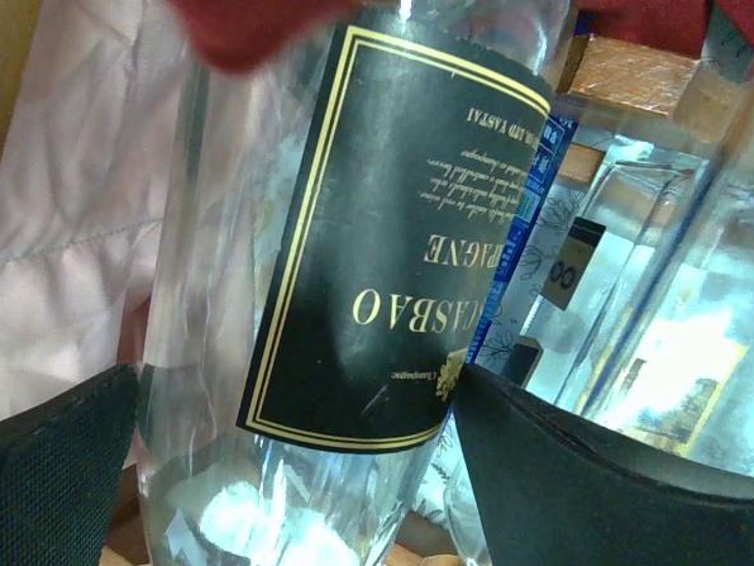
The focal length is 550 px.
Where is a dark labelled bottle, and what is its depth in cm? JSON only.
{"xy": [356, 152], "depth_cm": 9.5}
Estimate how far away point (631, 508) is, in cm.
7.1
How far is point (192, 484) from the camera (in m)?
0.121
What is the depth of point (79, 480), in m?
0.110
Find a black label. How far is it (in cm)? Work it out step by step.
Location: (430, 114)
Endpoints: (340, 450), (451, 35)
Span in the image = sqrt((451 - 340)^2 + (450 - 35)^2) = 430 px
Real span: about 8.0 cm
Depth = focal length * real span / span in the image = 550 * 8.0 / 430 = 10.2 cm
